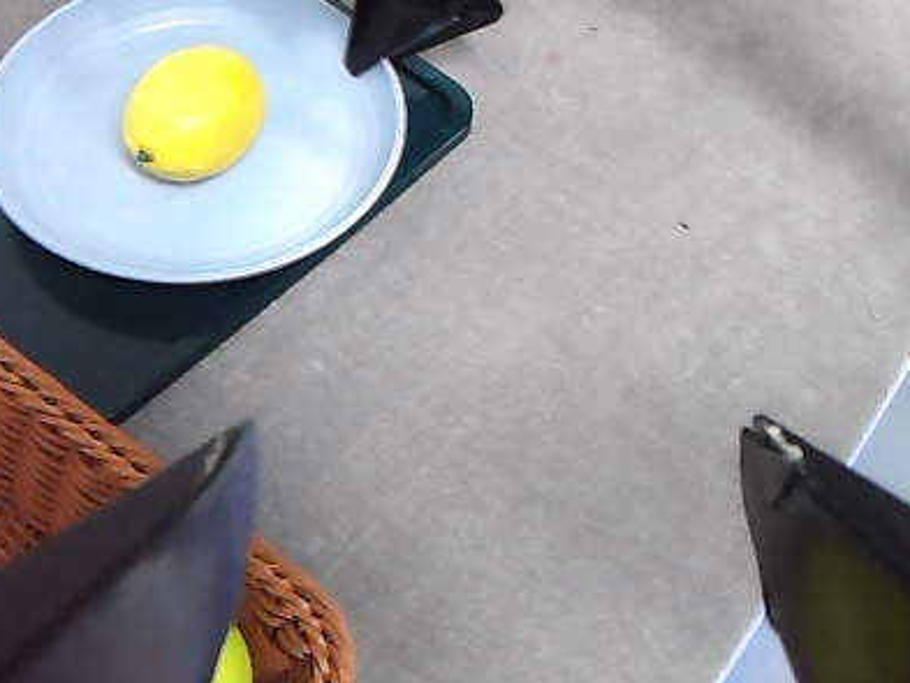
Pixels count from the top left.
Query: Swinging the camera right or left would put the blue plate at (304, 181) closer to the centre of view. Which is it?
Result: left
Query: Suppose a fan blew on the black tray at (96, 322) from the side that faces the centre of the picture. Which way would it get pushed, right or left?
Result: left
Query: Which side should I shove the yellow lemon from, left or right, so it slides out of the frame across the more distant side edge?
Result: left
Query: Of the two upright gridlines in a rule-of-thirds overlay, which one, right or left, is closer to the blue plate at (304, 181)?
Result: left
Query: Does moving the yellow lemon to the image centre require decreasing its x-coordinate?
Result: no
